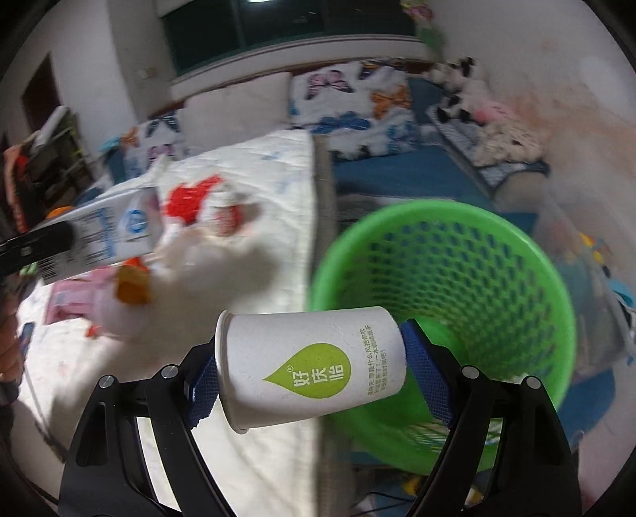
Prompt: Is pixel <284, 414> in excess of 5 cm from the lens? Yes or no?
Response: yes

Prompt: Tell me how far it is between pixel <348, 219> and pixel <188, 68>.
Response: 202.9 cm

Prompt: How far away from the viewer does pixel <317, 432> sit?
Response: 13.4 cm

